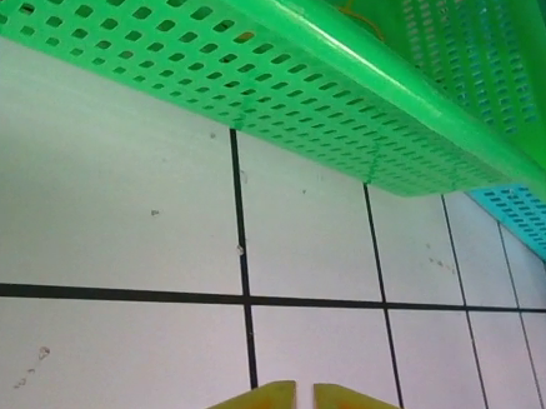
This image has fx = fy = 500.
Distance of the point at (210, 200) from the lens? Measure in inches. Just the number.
8.1
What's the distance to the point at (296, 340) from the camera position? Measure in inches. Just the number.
8.4
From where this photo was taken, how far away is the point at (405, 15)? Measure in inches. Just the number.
14.6
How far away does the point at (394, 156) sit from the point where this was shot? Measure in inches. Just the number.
8.9
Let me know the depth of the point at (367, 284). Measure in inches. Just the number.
10.4
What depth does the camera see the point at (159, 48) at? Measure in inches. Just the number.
6.1
